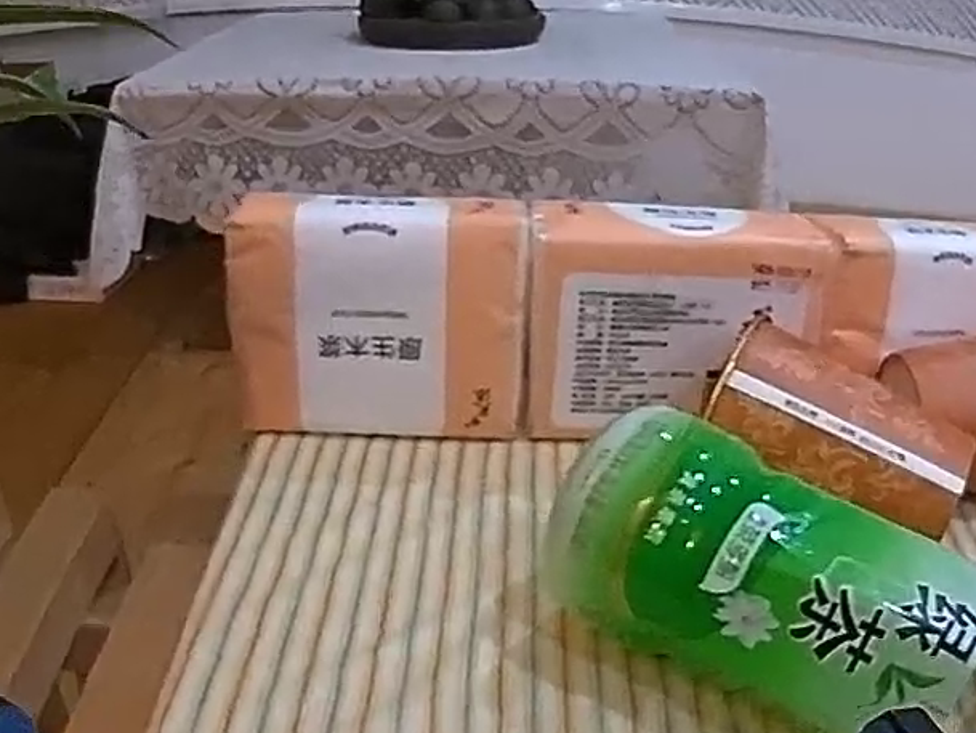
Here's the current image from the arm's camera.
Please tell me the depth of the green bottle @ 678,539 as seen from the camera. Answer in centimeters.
The green bottle @ 678,539 is at a depth of 24.0 cm.
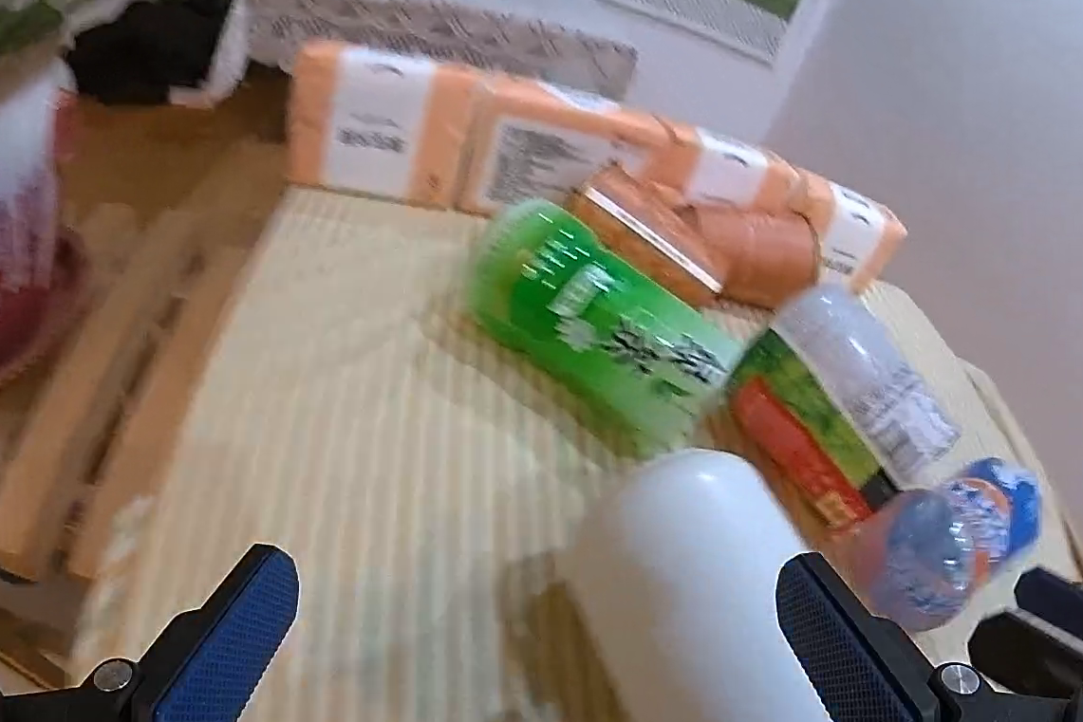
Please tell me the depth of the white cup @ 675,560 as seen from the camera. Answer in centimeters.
The white cup @ 675,560 is at a depth of 14.9 cm.
